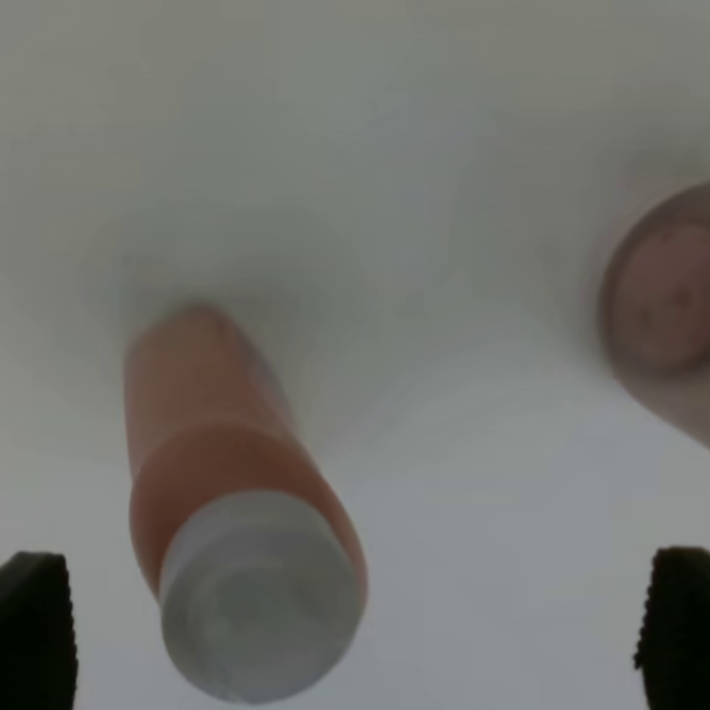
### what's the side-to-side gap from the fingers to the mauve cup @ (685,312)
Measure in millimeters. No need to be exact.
right 76 mm

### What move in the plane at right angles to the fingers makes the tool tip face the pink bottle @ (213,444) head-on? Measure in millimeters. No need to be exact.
left 23 mm, up 10 mm

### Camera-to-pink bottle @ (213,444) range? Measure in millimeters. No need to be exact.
138 mm

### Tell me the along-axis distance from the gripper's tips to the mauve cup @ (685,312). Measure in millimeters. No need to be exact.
92 mm

